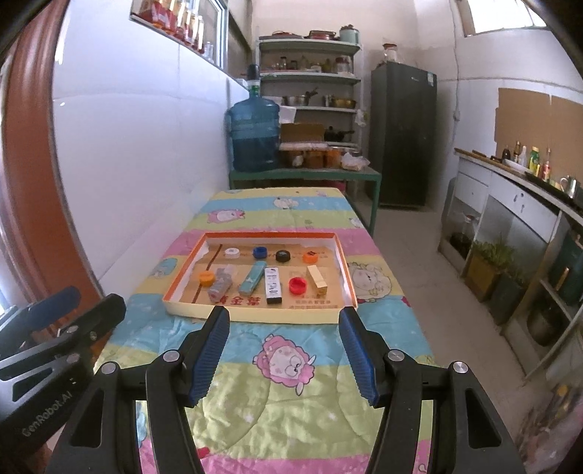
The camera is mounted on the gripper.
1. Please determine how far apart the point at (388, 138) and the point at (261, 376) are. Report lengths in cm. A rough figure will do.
215
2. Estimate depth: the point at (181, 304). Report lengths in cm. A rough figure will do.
30
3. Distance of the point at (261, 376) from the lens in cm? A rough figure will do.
24
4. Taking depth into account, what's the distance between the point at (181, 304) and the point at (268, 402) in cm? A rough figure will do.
19
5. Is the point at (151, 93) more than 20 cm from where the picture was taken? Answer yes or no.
Yes
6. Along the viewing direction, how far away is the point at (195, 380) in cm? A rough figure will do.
6
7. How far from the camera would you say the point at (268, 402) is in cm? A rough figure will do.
21
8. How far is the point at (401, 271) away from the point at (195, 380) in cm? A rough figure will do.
141
